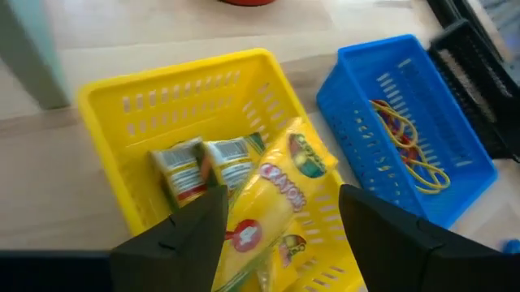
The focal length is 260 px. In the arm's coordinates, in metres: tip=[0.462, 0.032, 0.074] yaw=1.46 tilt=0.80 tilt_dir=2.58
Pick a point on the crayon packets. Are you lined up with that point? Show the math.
Crayon packets: pixel (276, 191)
Spot straight below the gripper: (271, 199)
Offset right in the image: about 0.002 m
Offset up in the image: about 0.004 m
Image right, in the arm's axes = (cos(yaw), sin(yaw)) = (cos(1.46), sin(1.46)) = (0.111, 0.994)
Image up, in the arm's axes = (-sin(yaw), cos(yaw)) = (-0.994, 0.111)
Move = offset right * image right + offset up * image up = 0.002 * (0.111, 0.994) + 0.004 * (-0.994, 0.111) = (-0.004, 0.002) m
Goal = tip + move = (0.462, 0.032) + (-0.004, 0.002) = (0.458, 0.034) m
Length of the move = sqrt((-0.004)^2 + 0.002^2) = 0.004 m
Lined up (within 0.02 m)? 0.004 < 0.02, so yes
